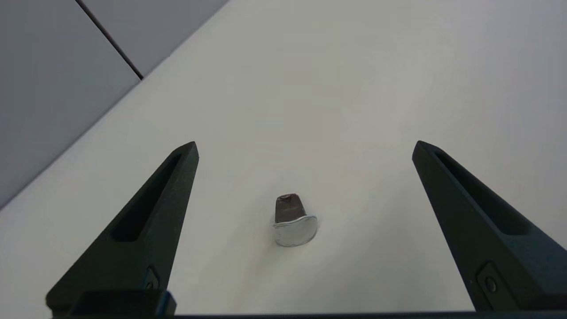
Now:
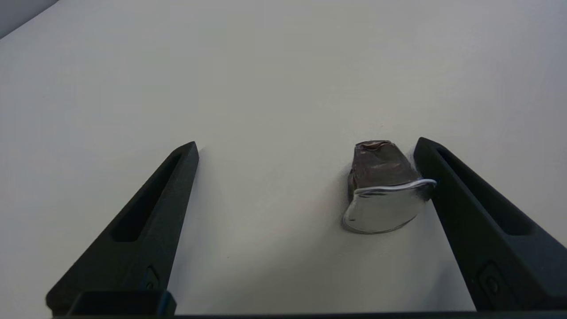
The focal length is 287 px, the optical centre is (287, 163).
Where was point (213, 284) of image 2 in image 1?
[209, 285]
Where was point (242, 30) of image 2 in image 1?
[214, 125]
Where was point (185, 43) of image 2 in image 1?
[179, 138]
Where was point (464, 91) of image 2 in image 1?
[351, 151]
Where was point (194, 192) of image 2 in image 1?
[193, 233]
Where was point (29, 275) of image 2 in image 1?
hidden
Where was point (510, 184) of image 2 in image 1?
[376, 207]
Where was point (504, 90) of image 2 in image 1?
[375, 147]
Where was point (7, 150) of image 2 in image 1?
[77, 221]
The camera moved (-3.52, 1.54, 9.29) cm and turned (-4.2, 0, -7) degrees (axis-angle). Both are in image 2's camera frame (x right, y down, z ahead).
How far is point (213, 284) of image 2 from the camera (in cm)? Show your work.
Match in image 1: (209, 285)
Lens distortion: small
Corrected for the turn = (209, 285) rotated by (4.2, 0, 7) degrees = (198, 251)
Disparity in y = 251 - 284 = -33 px
Pixels from centre = 251 - 163 = 88 px
Depth = (focal length * move down - pixels from centre * move ahead) / disparity = (287 * 1.54 - 88 * 9.29) / (-33) = (441.98 - 817.52) / (-33) = -375.54 / (-33) = 11.4 cm
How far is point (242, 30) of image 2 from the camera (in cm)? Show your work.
Match in image 1: (214, 125)
Lens distortion: small
Corrected for the turn = (214, 125) rotated by (4.2, 0, 7) degrees = (220, 95)
Disparity in y = 95 - 30 = 65 px
Pixels from centre = 95 - 163 = -68 px
Depth = (focal length * move down - pixels from centre * move ahead) / disparity = (287 * 1.54 - (-68) * 9.29) / 65 = (441.98 - (-631.72)) / 65 = 1073.7 / 65 = 16.5 cm
